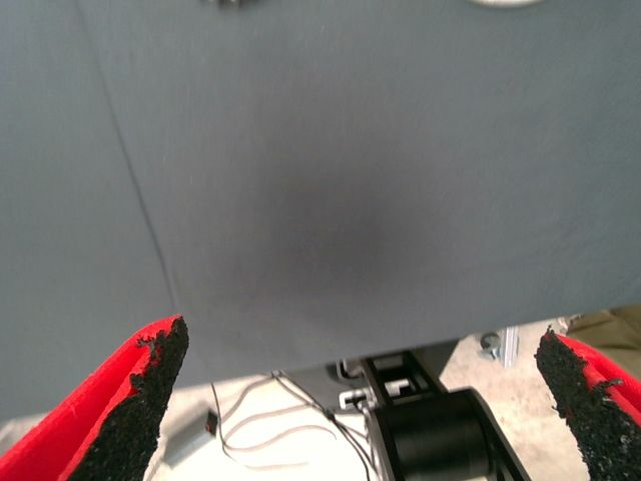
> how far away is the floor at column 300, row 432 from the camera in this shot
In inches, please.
58.7 inches
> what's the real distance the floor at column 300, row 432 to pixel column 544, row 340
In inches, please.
61.5 inches
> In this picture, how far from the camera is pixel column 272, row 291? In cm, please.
27.5 centimetres
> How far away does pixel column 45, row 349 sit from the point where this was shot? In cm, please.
26.9 centimetres
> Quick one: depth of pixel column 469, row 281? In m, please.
0.294 metres
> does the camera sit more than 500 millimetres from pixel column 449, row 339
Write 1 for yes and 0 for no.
0
